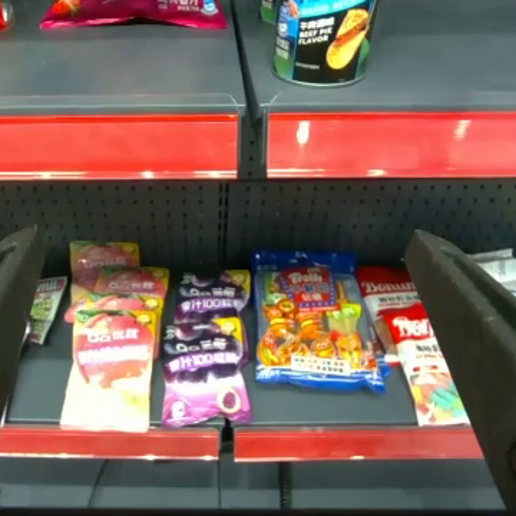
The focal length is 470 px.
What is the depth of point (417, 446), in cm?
59.1
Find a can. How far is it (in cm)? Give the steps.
Position in the image: (323, 49)
Edges: (275, 43), (370, 43)
Apparent span = 370 − 275 = 95 px
Actual span ≈ 6.2 cm
Depth = focal length × actual span ÷ apparent span = 470 × 6.2 ÷ 95 = 30.7 cm
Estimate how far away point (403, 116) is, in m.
0.283
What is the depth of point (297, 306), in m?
0.670
